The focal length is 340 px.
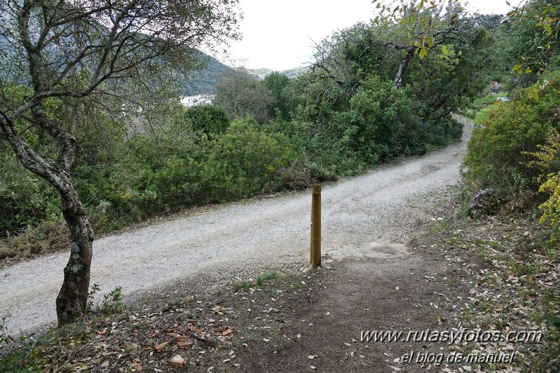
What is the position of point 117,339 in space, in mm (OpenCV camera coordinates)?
(-1744, 1643, 3643)

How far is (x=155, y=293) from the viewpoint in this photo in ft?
17.1

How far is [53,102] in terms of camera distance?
683 centimetres

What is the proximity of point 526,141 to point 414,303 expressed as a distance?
5.05 metres

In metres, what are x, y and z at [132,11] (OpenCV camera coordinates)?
(-1.78, -2.11, 4.10)

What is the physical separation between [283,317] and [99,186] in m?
7.47

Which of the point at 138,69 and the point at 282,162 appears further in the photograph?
the point at 282,162

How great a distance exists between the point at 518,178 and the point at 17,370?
27.5 feet

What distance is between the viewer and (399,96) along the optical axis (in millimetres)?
13766

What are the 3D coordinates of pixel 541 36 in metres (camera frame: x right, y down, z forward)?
(9.48, -5.45, 12.31)

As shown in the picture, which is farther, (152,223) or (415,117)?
(415,117)

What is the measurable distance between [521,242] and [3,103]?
7.24m

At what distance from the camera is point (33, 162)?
3.71 meters

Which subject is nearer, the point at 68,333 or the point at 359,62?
the point at 68,333

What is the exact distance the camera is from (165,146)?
708 centimetres

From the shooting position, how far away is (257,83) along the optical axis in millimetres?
22969

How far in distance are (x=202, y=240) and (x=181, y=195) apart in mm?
2970

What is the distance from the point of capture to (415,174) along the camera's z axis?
12.2m

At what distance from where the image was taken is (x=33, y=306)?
5.27m

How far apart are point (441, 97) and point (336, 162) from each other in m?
8.60

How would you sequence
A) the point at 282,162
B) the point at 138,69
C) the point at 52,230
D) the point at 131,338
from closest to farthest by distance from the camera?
the point at 131,338
the point at 138,69
the point at 52,230
the point at 282,162

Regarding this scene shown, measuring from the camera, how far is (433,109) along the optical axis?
18.0 m

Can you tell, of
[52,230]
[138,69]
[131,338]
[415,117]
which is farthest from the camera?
[415,117]
